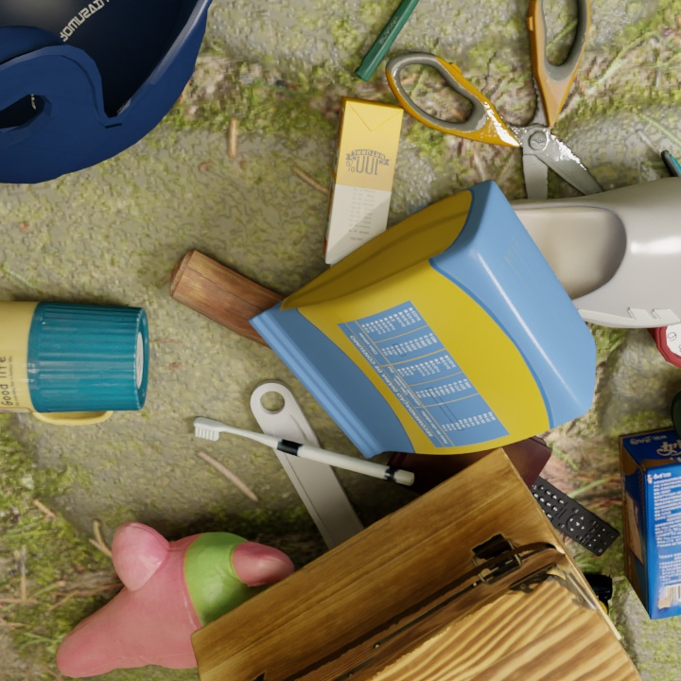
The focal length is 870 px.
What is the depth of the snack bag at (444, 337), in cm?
61.9
